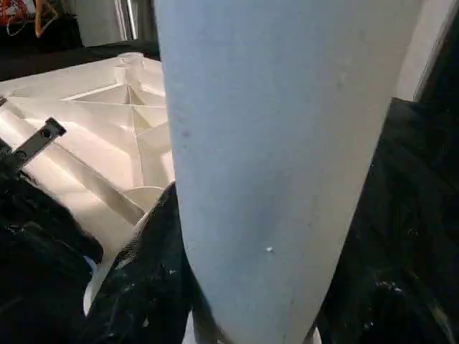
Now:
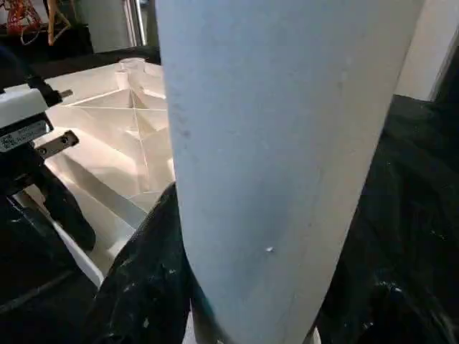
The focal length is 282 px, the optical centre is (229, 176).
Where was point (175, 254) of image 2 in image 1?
on the gripper
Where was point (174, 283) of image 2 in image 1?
on the gripper
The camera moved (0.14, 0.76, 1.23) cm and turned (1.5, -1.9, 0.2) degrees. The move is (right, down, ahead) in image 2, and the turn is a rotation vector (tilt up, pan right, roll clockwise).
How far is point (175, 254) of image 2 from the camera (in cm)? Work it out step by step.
In image 1: it moves with the camera, so can't triangulate
Estimated depth ≈ 6.6 cm
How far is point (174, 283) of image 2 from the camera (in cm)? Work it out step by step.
In image 1: it moves with the camera, so can't triangulate
Estimated depth ≈ 6.4 cm
